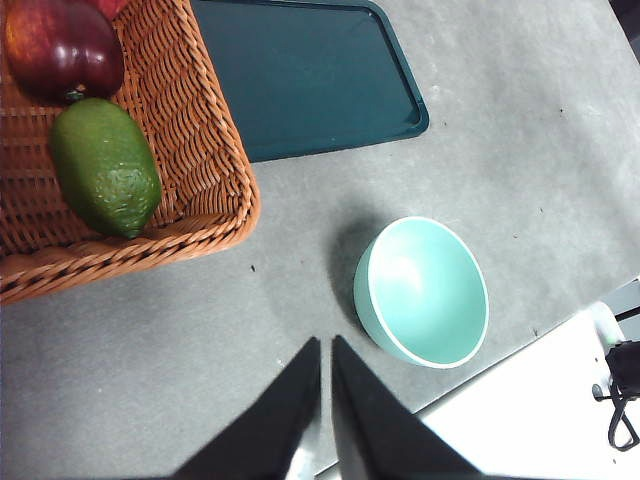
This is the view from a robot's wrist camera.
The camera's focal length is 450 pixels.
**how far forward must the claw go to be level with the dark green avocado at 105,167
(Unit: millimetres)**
About 148 mm.

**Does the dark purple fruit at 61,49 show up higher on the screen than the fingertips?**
Yes.

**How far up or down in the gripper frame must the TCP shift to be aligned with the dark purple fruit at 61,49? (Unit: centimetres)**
Up: 8.2 cm.

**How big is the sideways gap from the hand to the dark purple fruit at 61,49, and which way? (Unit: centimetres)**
Left: 15.3 cm.

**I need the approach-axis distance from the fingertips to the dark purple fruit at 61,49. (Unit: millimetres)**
About 177 mm.

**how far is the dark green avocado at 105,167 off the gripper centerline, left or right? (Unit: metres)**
Left: 0.125 m.

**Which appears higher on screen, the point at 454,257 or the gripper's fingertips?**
The point at 454,257.

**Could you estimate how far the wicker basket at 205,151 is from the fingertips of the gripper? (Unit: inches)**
About 8.7 in.

